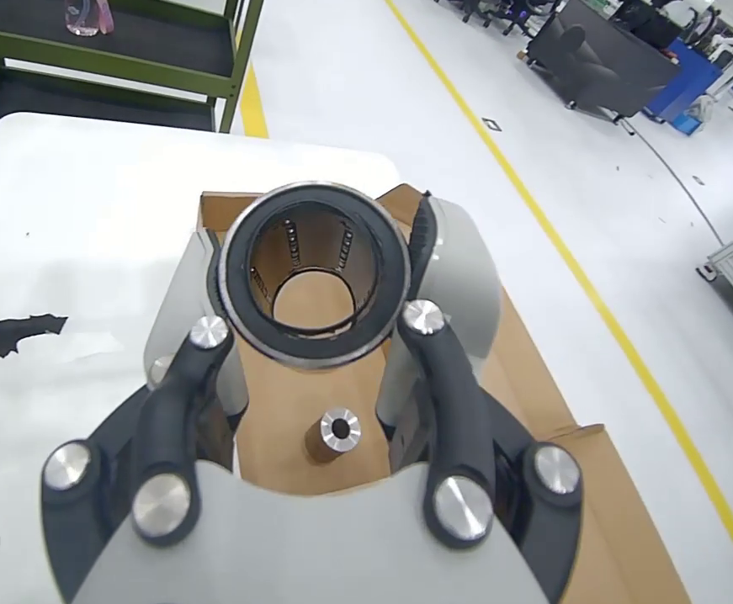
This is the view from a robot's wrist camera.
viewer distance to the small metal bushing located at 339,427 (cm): 39
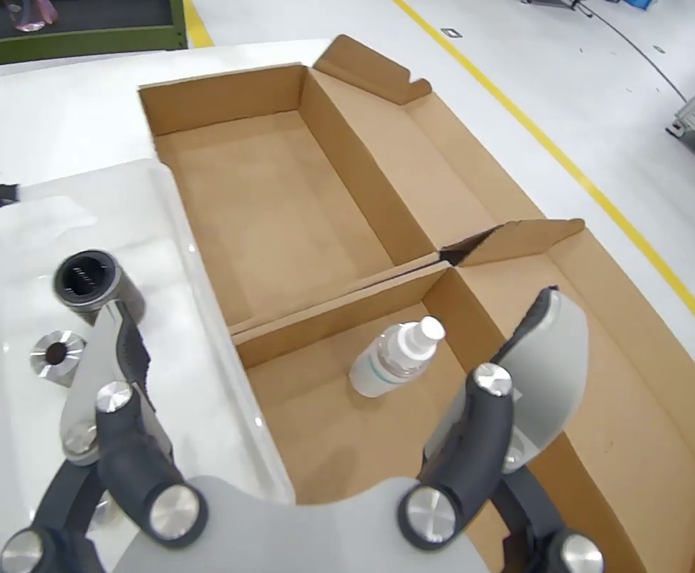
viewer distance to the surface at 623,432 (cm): 31
